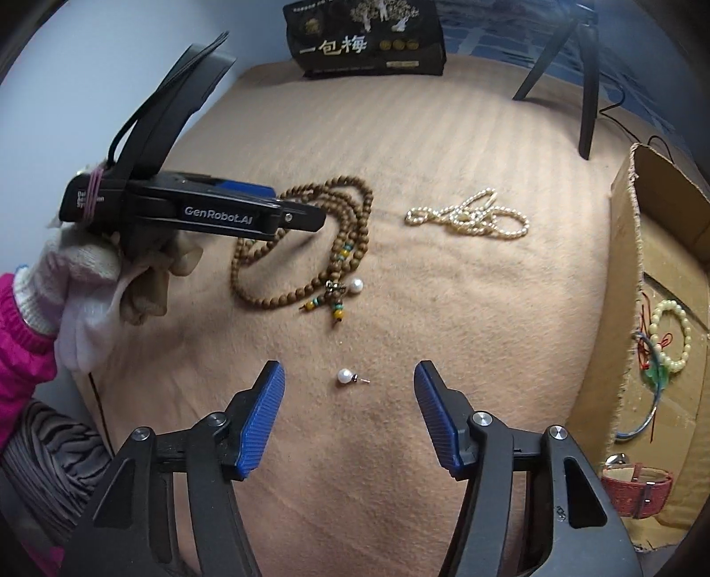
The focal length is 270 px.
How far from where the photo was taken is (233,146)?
12.53 inches

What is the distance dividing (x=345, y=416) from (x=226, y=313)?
124 millimetres

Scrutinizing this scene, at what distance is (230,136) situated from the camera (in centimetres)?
33.7

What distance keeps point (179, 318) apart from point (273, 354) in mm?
117

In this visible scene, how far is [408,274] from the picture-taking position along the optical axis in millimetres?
176

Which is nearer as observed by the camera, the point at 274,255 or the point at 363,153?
the point at 274,255

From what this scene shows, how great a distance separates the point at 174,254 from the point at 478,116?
0.31 meters

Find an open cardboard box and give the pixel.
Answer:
(643,275)

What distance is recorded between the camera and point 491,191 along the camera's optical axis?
0.601ft

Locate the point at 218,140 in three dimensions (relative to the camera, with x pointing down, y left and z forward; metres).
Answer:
(-0.244, 0.206, 0.344)

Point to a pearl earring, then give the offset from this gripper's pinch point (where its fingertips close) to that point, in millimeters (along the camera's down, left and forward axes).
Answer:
(349, 377), offset (12, 1, 27)

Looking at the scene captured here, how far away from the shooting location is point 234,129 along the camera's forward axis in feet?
1.13

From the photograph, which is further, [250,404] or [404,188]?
[404,188]

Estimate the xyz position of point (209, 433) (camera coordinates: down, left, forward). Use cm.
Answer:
(4.0, 4.1, 6.5)

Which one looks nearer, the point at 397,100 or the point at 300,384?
the point at 300,384

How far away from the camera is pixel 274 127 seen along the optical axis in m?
0.31

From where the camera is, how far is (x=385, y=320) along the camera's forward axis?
0.17 meters

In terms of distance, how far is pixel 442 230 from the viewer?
183mm

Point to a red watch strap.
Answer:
[637,493]

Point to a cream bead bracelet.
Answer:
[669, 334]

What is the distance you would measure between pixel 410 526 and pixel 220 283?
0.759 ft
